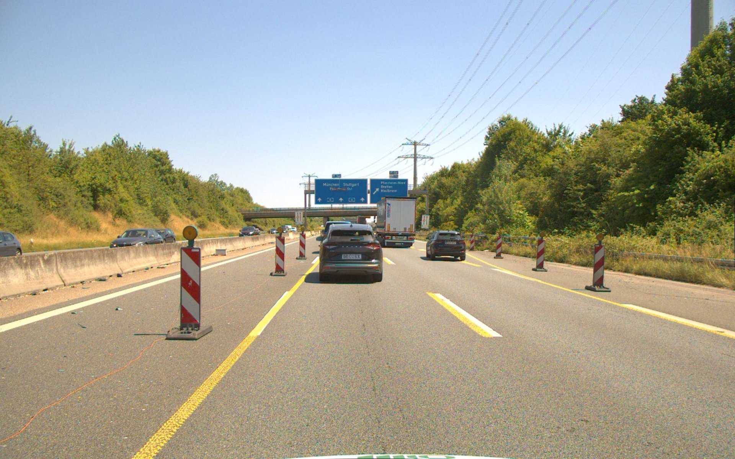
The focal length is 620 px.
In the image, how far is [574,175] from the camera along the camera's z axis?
42.8 meters

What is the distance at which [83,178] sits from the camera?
77.0m

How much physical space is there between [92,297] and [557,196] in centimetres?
3686

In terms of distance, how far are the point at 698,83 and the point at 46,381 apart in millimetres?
33657

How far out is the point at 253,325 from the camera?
30.3ft

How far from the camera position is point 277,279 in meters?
18.1

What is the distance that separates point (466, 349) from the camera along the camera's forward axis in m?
8.00

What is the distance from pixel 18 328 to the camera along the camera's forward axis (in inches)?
355

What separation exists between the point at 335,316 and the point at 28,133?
63022 millimetres

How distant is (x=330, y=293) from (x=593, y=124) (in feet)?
135

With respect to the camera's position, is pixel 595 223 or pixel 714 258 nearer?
pixel 714 258

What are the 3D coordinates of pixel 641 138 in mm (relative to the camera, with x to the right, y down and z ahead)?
(17284, -5392, 39843)

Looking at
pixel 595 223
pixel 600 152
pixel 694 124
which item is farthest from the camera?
pixel 600 152

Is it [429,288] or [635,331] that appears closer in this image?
[635,331]

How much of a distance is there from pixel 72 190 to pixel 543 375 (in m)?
73.9

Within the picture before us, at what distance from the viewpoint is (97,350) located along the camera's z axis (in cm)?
759

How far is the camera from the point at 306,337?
8.72 meters

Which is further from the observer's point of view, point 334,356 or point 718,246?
point 718,246

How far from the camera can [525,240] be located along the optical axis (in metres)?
40.8

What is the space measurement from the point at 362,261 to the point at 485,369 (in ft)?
33.1

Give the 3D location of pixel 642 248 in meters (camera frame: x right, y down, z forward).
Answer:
(11.14, 0.92, 25.56)

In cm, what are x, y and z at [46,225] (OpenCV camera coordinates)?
(-3162, -4, 5973)

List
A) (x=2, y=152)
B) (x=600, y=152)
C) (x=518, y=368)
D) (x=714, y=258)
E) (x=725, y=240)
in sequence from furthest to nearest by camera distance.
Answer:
1. (x=2, y=152)
2. (x=600, y=152)
3. (x=725, y=240)
4. (x=714, y=258)
5. (x=518, y=368)
